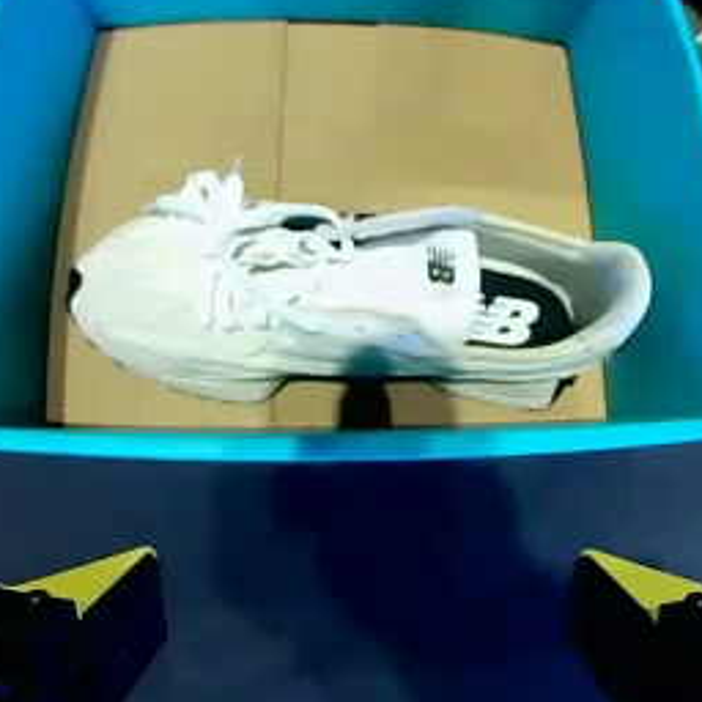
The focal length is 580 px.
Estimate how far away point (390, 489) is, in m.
0.336
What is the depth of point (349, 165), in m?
0.355
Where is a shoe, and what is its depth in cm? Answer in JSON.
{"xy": [226, 294], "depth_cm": 25.0}
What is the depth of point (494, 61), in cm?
37.6
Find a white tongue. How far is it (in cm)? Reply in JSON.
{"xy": [420, 281], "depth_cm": 24.5}
